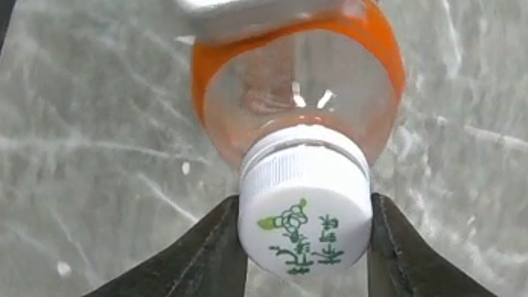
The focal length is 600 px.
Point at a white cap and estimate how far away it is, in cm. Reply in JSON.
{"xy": [306, 195], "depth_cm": 12.6}
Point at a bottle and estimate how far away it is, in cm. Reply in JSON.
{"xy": [295, 104], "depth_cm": 14.6}
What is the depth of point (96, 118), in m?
0.403
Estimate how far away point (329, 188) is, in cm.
12.5
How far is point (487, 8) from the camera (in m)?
0.466
